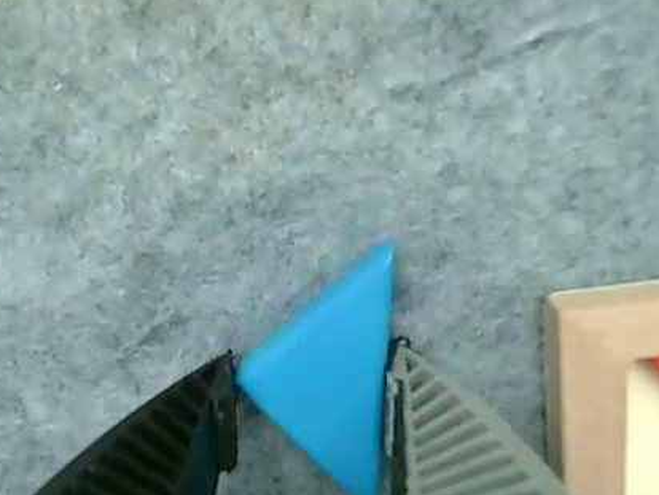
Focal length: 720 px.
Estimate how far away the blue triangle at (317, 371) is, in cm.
11.8
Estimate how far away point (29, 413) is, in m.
0.129
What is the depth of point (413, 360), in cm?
11.5
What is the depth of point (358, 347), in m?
0.114
